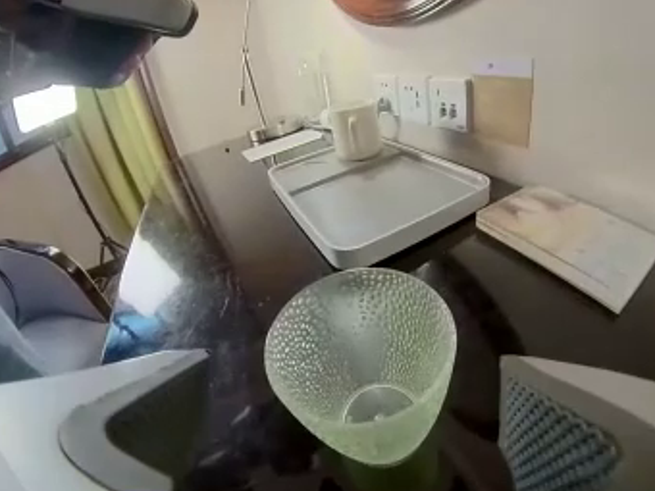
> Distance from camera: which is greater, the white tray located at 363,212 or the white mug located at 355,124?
Farther: the white mug
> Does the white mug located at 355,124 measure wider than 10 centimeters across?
No
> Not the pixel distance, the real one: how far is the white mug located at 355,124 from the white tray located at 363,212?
Close to 17.6 centimeters.
